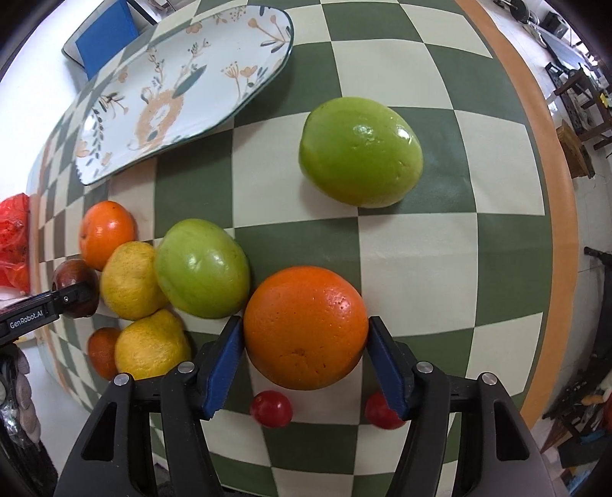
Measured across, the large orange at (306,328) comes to 5.6 centimeters.
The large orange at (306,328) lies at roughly 9.2 centimeters from the camera.
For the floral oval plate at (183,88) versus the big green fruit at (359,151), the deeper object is the floral oval plate.
